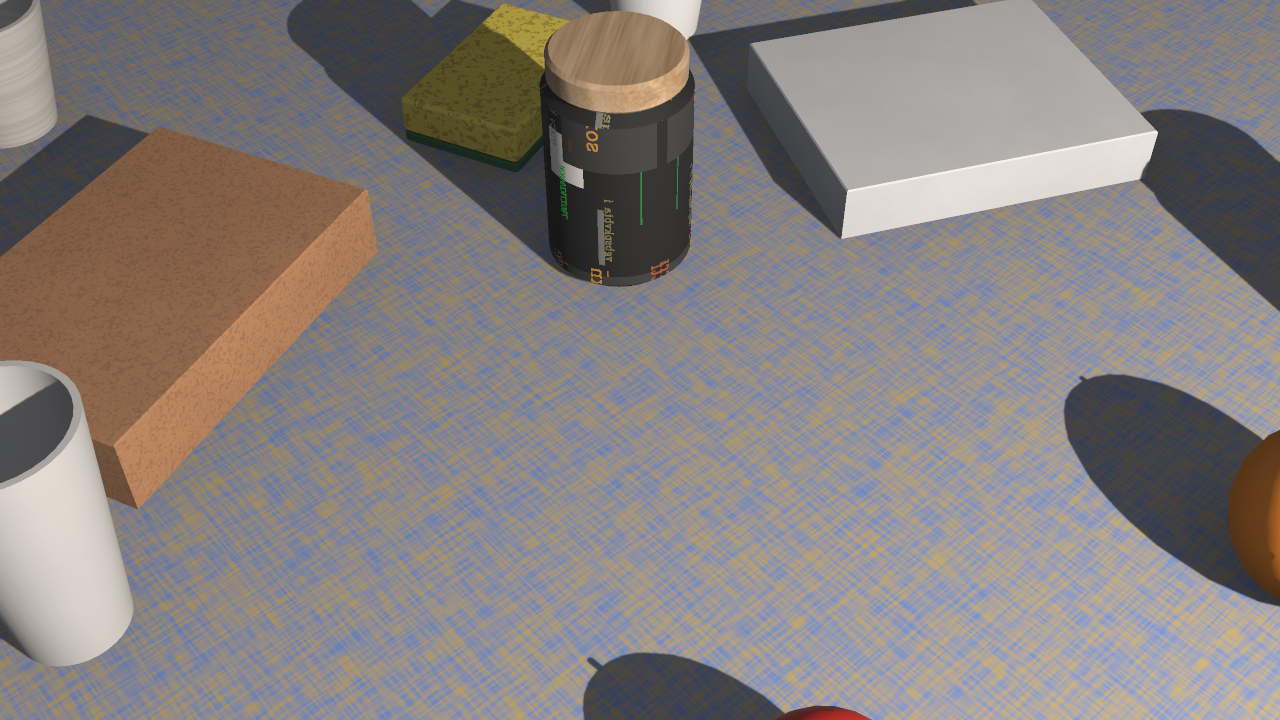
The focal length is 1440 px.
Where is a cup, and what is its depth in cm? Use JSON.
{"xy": [55, 524], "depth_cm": 50.9}
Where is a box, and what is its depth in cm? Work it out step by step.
Position in the image: (945, 115)
Endpoints: (782, 143), (1107, 79)
Size in the image = √((1107 − 782)² + (143 − 79)²) = 331 px
Physical size ≈ 18.4 cm
Distance = focal length × physical size / size in the image = 1440 × 18.4 / 331 = 80.0 cm
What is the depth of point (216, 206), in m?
0.71
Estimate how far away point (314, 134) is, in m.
0.82
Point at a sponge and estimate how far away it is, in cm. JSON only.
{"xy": [486, 92], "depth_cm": 80.0}
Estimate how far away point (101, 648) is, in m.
0.57
